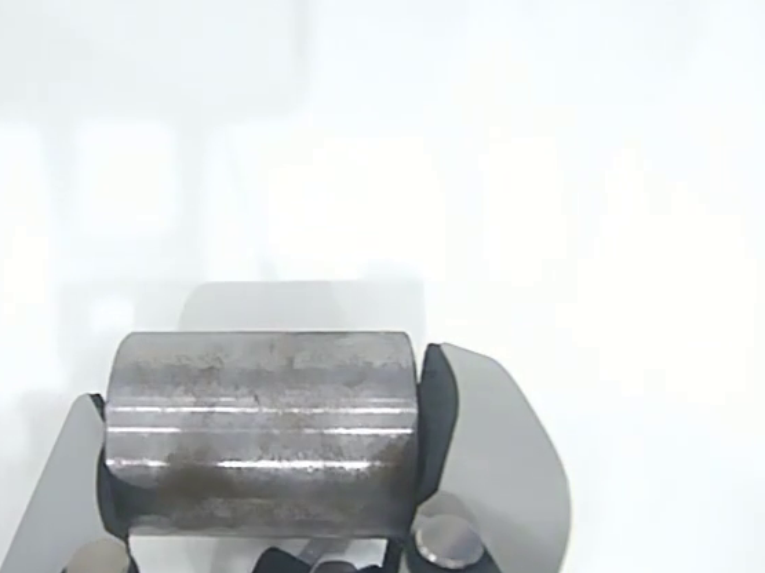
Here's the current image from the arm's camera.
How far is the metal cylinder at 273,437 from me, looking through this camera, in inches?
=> 4.4 inches
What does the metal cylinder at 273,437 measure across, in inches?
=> 1.4 inches
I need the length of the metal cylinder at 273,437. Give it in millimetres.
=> 52 millimetres
